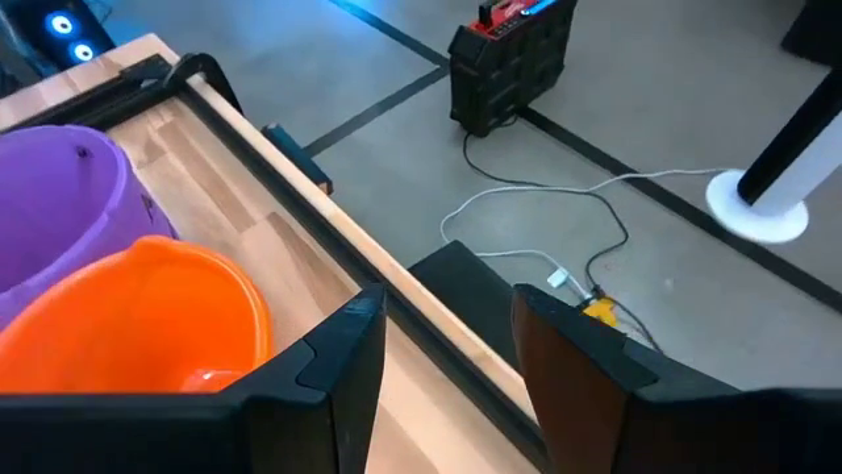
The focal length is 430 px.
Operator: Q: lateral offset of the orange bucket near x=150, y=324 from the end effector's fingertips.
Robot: left 20.4 centimeters
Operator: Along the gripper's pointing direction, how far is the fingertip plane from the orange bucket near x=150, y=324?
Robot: 16.7 centimeters
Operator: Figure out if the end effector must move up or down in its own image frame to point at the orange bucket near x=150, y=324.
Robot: down
